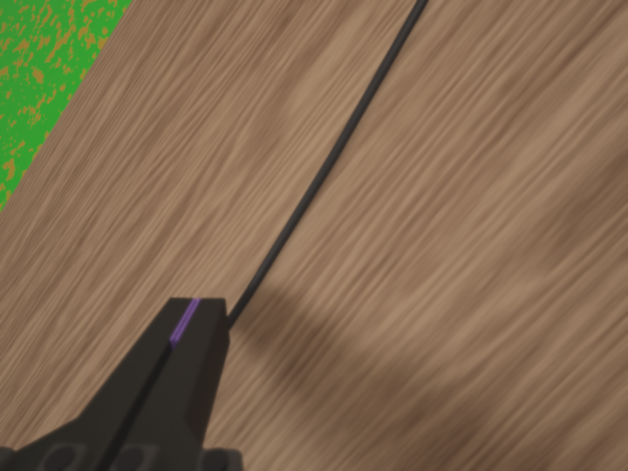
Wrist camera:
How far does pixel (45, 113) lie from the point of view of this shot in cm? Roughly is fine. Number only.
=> 24
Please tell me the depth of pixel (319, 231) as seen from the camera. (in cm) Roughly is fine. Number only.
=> 12
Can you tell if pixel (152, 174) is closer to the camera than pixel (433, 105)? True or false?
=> false
